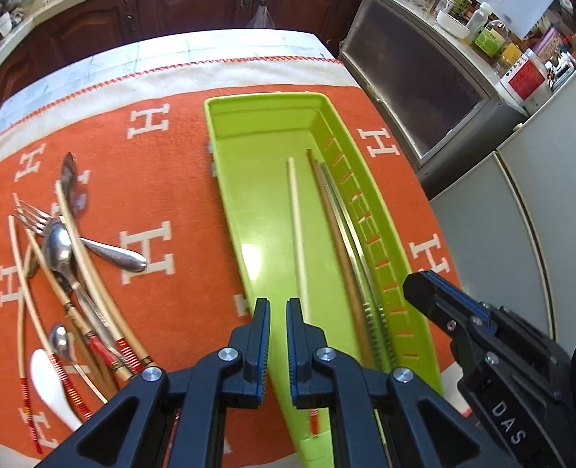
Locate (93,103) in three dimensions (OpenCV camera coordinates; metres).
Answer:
(-0.248, -0.169, 0.215)

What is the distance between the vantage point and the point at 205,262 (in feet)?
0.609

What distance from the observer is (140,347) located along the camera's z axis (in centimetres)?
14.4

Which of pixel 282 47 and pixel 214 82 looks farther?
pixel 282 47

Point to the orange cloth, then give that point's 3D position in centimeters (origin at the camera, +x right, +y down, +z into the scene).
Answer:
(164,185), at (-10.9, -4.4, 20.0)

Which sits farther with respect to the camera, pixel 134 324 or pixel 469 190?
pixel 469 190

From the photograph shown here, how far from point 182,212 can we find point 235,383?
16.0 cm

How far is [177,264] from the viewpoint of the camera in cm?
18.0

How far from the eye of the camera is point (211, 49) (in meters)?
0.296

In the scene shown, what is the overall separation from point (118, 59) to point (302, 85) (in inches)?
12.05

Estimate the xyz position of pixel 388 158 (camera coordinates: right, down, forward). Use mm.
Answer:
(120, -90, 273)

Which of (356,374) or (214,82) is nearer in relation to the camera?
(356,374)

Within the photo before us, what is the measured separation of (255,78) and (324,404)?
337mm

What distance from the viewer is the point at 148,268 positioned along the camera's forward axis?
17.3 centimetres

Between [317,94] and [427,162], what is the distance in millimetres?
549

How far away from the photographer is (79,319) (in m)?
0.130

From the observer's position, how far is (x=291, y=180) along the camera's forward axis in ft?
0.738

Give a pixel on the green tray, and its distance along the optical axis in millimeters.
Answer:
[254, 112], 215 millimeters

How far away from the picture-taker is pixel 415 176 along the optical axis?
0.275 meters
